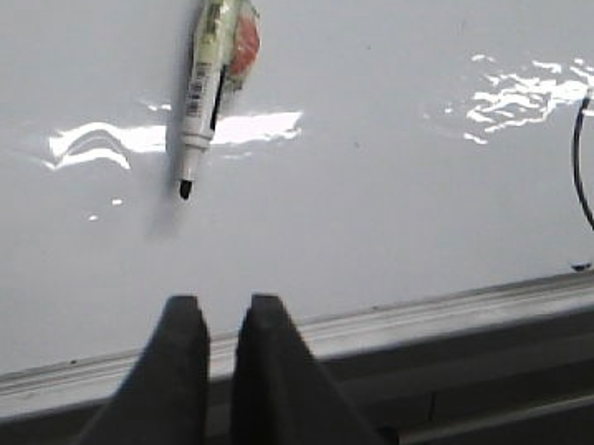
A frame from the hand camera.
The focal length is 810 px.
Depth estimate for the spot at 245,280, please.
366 millimetres
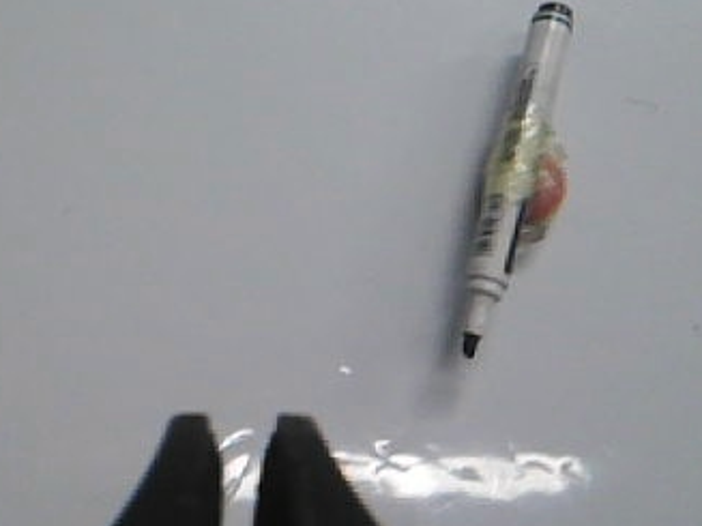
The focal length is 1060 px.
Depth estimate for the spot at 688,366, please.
391 millimetres
